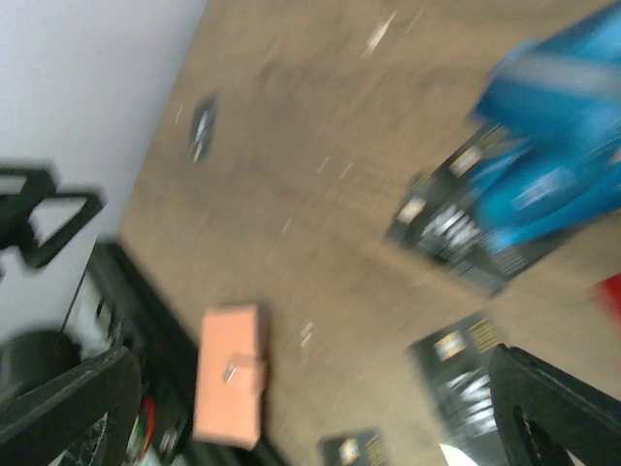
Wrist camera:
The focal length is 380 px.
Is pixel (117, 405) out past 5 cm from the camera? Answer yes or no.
Yes
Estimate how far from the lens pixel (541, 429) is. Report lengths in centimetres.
7.7
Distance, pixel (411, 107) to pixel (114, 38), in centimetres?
48.4
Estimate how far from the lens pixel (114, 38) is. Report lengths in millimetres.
542
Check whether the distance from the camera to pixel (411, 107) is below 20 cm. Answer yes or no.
No
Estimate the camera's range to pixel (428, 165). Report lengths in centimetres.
25.8
